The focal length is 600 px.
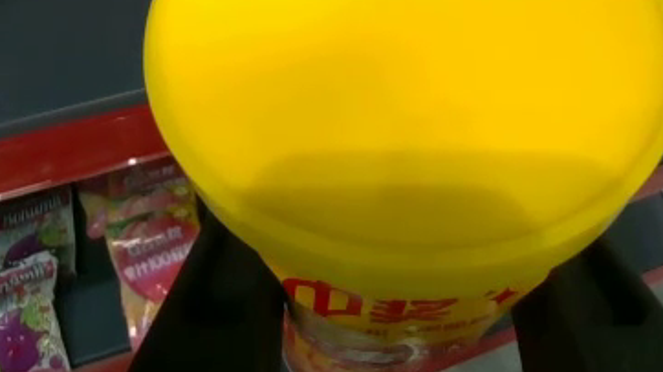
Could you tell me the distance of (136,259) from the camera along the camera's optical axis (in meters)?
0.747

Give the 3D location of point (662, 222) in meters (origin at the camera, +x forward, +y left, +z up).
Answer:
(1.282, -0.722, -0.080)

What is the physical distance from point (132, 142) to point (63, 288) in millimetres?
448

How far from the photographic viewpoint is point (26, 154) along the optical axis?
14.89 inches

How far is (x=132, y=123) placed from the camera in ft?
1.267

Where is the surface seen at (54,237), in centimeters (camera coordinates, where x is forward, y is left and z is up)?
(78.6, 36.0, -6.7)

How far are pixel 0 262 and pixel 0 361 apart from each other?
132 millimetres

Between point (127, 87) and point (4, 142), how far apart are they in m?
0.081

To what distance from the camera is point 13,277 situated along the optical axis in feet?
2.402

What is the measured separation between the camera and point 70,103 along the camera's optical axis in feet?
1.265

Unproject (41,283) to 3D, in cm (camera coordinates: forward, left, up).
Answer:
(73.0, 34.9, -11.7)

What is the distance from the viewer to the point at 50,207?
32.16 inches

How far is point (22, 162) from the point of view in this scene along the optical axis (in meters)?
0.380

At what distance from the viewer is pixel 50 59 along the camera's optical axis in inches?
16.14

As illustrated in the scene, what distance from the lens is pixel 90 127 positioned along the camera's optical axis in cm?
38.1
